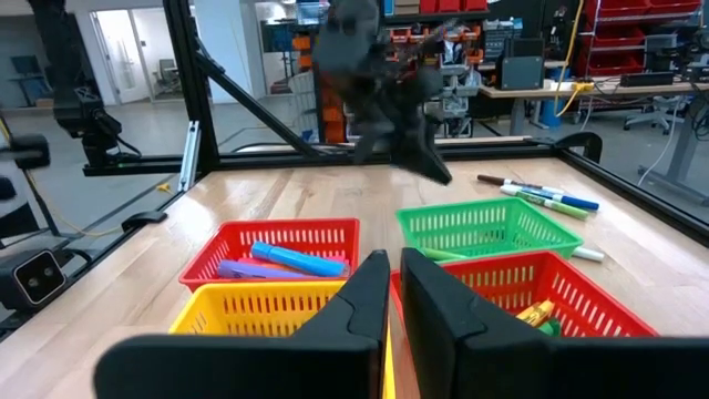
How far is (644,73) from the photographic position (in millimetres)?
2122

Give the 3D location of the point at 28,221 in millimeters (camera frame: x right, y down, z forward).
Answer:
(-2521, 150, 2761)

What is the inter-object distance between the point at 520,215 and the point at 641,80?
240.1 centimetres

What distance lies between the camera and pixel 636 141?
3.362m

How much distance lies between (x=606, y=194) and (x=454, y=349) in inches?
24.02

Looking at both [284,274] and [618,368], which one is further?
[284,274]

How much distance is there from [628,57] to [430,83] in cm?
417.9

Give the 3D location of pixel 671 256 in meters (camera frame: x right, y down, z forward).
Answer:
(0.343, 0.060, 0.391)

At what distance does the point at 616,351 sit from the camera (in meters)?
0.036

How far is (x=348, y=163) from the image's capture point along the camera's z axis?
763 millimetres

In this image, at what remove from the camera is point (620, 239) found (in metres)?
0.429

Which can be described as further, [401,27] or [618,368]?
[401,27]

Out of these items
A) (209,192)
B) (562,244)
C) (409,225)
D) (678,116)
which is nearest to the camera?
(562,244)

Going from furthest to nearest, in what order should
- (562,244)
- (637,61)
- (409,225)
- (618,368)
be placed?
(637,61) → (409,225) → (562,244) → (618,368)

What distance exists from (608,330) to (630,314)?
0.022 m

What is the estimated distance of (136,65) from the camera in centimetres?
443.9

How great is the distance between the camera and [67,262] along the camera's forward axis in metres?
0.419

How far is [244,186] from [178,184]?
0.130 m

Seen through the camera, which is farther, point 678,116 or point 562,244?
point 678,116

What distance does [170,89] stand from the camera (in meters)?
4.608

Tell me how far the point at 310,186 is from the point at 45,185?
4.083m

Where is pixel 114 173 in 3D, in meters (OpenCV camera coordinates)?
(-0.540, -0.063, 0.804)

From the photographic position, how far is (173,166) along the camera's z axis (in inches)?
31.39
